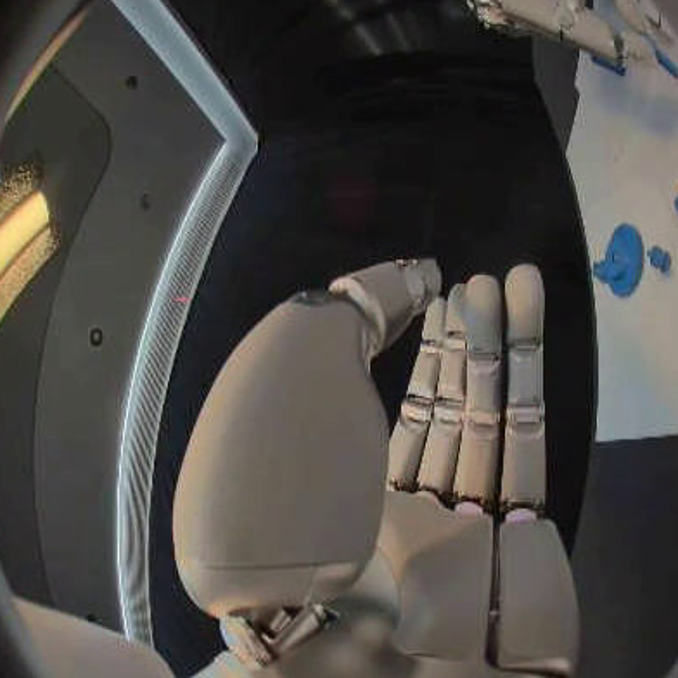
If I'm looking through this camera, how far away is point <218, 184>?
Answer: 141.4 cm
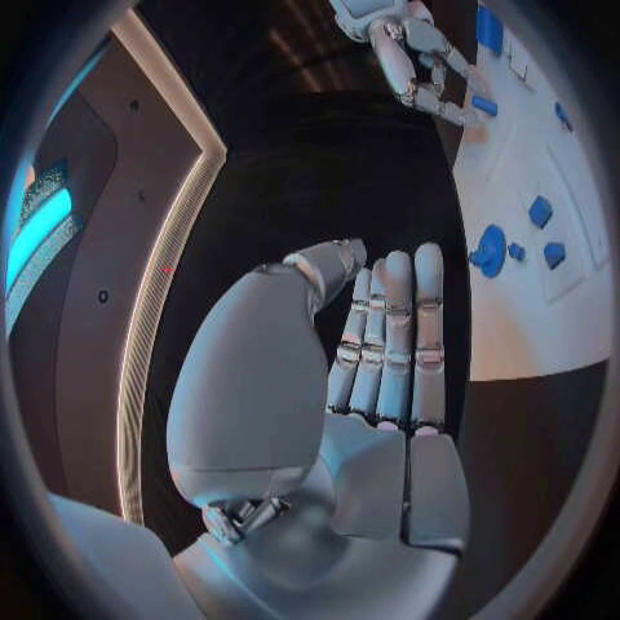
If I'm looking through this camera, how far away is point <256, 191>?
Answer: 101.1 cm
